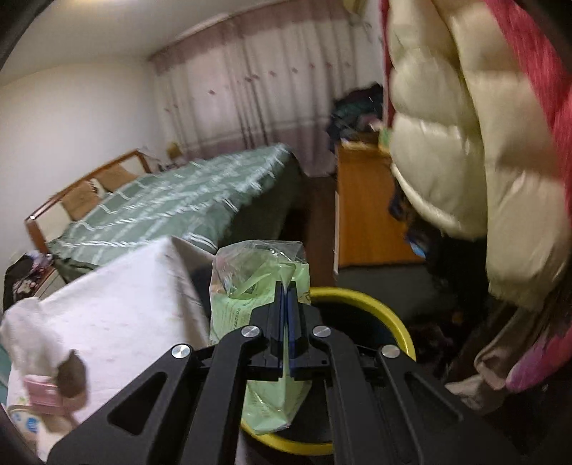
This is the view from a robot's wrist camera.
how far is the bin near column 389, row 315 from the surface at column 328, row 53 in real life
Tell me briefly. It comes to 2.95 m.
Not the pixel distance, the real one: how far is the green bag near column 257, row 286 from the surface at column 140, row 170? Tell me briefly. Around 3.25 m.
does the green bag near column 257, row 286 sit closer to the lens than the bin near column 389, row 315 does Yes.
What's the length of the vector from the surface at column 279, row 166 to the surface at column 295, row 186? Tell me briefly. 0.37 m
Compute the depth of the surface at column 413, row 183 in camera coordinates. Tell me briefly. Depth: 0.28 m.
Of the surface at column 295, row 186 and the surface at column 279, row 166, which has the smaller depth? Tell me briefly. Looks like the surface at column 279, row 166.
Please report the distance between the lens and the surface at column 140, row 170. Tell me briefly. The camera is 2.52 m from the surface at column 140, row 170.
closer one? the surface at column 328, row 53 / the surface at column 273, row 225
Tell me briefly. The surface at column 273, row 225, it seems.
